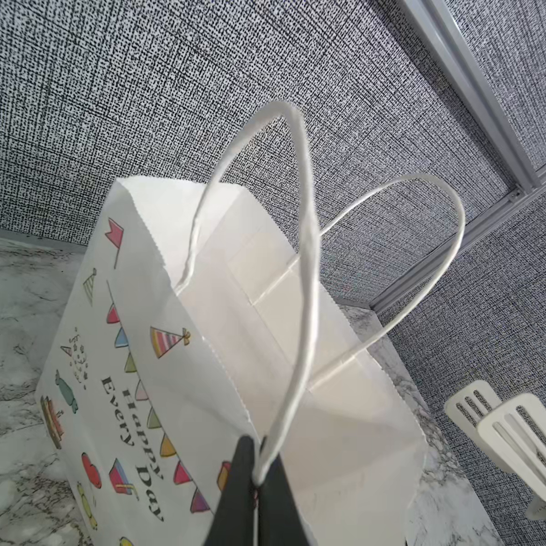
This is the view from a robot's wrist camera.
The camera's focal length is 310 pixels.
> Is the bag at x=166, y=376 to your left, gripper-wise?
yes
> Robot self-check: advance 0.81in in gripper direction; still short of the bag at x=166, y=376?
yes
